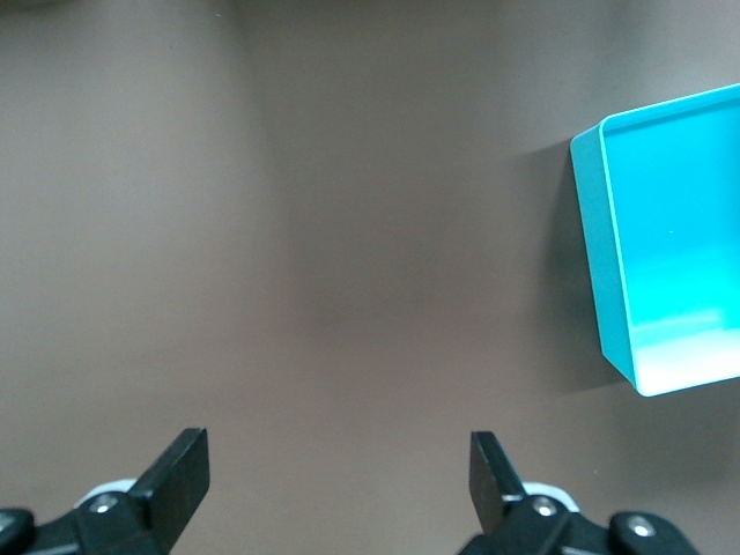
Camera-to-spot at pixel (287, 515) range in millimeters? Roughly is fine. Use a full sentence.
The camera's distance to the spot at pixel (287, 515) comes out to 652 millimetres.
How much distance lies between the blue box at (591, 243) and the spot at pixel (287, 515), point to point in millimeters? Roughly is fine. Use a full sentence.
Taking depth into account, the blue box at (591, 243) and the spot at pixel (287, 515) are 568 millimetres apart.
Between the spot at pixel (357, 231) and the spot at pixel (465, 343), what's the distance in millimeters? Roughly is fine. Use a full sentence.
Going straight from the spot at pixel (357, 231) to the spot at pixel (465, 343) covers 209 millimetres.
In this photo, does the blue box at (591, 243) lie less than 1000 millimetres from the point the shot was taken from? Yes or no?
Yes
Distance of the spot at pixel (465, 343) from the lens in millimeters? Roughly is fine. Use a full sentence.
Seen from the camera, the spot at pixel (465, 343) lies at a depth of 606 millimetres.
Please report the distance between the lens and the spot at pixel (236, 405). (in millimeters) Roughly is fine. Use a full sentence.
In this image, the depth of the spot at pixel (236, 405) is roughly 624 millimetres.
